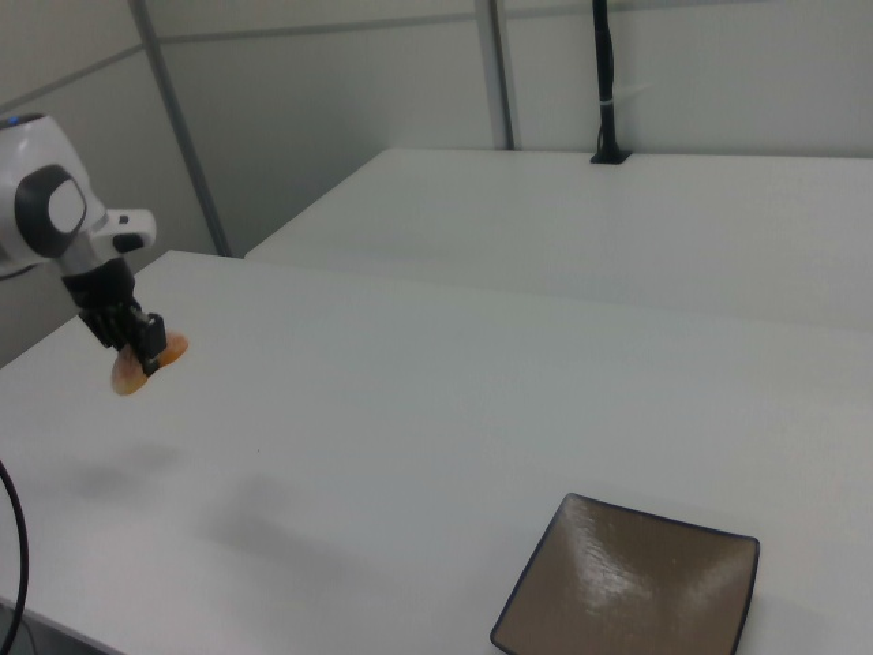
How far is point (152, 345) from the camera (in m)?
1.060
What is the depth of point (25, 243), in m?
0.836
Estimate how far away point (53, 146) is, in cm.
89.8
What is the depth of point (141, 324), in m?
1.031
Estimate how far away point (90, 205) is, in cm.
95.3
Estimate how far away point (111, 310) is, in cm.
103.3
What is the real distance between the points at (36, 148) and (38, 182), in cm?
5.1
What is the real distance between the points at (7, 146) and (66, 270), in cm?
15.9
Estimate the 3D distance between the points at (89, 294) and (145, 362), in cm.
13.1
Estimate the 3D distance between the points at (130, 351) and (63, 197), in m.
0.282
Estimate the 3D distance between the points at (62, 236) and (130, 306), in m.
0.177
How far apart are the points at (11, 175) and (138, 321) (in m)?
0.246
